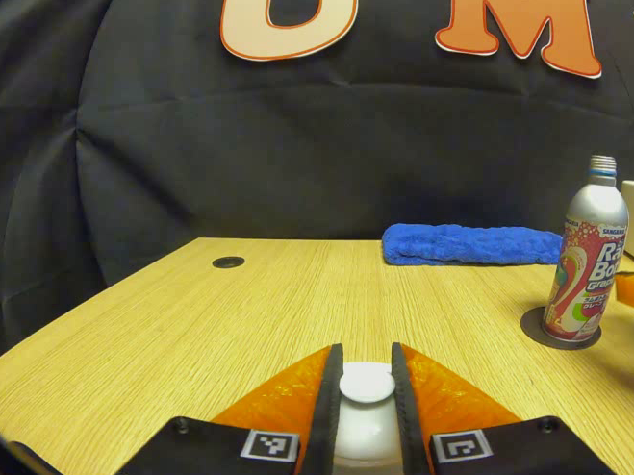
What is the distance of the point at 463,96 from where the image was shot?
42.9 cm

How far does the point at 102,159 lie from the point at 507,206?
84.6 cm

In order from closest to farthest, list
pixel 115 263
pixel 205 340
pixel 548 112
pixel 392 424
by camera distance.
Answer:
pixel 392 424
pixel 205 340
pixel 548 112
pixel 115 263

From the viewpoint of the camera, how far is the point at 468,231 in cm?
50.5

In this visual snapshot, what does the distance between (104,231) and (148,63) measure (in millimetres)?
425

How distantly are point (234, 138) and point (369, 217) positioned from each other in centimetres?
31.3

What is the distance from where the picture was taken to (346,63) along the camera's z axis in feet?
1.485

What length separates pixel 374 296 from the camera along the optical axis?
38.8 cm

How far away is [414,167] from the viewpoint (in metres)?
0.510

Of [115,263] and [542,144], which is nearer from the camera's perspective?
[542,144]

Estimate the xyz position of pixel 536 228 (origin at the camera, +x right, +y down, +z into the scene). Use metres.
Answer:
(0.438, -0.016, 0.505)

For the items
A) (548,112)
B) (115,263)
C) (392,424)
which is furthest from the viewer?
(115,263)

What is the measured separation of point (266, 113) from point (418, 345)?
19.34 inches

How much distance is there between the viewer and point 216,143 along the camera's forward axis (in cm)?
55.3

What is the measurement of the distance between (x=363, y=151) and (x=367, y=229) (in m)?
0.170

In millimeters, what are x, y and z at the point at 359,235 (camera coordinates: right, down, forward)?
(82, -5, 595)

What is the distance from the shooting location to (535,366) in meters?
0.198

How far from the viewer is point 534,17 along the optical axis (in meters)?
0.302

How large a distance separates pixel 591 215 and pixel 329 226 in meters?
0.465

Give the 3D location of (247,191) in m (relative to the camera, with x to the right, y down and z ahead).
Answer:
(-0.139, -0.100, 0.592)

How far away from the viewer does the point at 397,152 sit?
504 millimetres

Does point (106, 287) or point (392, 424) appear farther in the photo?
point (106, 287)

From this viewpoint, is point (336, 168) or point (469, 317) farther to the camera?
point (336, 168)
